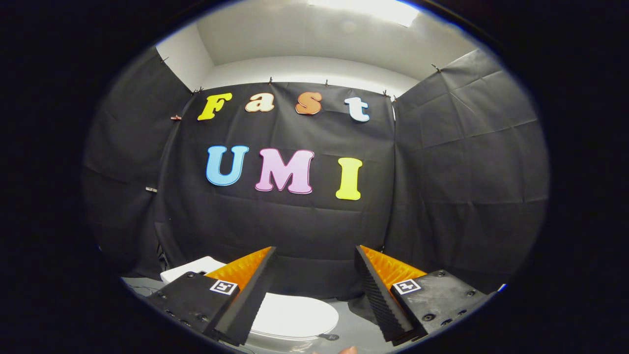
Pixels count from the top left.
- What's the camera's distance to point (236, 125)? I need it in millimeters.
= 1040
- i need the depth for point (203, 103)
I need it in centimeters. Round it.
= 101
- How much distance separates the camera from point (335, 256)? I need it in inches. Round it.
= 39
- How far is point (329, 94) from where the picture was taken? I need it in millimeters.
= 1181
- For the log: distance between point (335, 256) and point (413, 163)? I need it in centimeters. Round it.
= 92
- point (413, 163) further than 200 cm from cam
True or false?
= False
